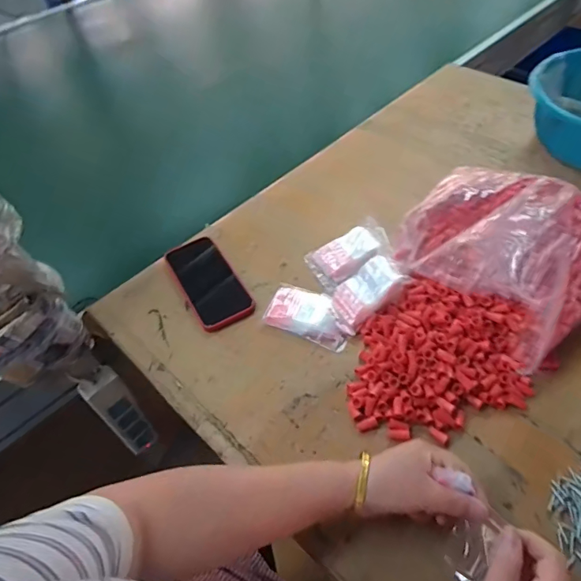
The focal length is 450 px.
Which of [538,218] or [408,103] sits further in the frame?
[408,103]

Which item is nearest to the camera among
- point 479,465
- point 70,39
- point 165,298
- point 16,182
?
point 479,465

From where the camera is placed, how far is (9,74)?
4.636 feet

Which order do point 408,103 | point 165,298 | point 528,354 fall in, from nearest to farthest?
point 528,354
point 165,298
point 408,103

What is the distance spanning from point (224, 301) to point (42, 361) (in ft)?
0.83

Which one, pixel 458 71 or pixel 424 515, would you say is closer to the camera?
pixel 424 515

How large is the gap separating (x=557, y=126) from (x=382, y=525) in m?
0.72

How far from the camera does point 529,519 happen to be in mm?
450

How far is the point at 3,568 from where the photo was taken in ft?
0.73

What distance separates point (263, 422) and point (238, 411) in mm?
34

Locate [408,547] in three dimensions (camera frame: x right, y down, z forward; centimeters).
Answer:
(11.1, 24.1, 42.6)

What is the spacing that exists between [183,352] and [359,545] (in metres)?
0.32

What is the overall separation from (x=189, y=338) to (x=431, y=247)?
1.153 ft

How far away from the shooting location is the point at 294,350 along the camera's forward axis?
59.2cm

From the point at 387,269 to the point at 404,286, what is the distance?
0.03 m

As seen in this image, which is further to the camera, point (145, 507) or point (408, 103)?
point (408, 103)

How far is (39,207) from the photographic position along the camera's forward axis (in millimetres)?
1356

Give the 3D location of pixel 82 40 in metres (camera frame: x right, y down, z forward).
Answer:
(-0.719, -0.863, 1.566)

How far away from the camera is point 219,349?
0.60 meters

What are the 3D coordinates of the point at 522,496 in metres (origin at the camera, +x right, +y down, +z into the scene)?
(0.238, 0.211, 0.464)

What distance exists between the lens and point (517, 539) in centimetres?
38.4

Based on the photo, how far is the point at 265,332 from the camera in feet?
2.01

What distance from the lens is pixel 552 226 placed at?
56.6cm
